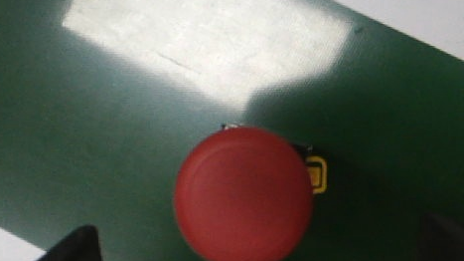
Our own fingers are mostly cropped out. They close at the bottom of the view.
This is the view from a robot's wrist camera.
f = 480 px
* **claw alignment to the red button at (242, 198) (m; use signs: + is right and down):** -0.01, -0.01
